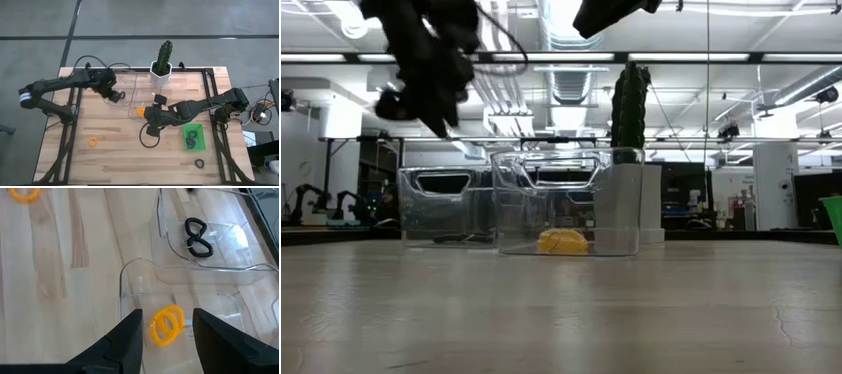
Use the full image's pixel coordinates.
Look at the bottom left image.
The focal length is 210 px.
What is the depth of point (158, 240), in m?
0.41
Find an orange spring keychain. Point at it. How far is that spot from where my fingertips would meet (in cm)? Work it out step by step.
Where the fingertips would meet: pixel (172, 319), depth ~ 10.9 cm
Orange spring keychain: pixel (167, 324), depth ~ 34.1 cm
Forward = object depth - fingertip depth = 34.1 - 10.9 = 23.2 cm
Right of the fingertips ~ 1.4 cm
Down from the fingertips ~ 4.8 cm
Total distance = sqrt(forward**2 + right**2 + down**2) = sqrt(23.2**2 + 1.4**2 + 4.8**2) = 23.7 cm
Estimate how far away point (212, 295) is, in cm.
39.8
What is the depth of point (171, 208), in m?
0.45
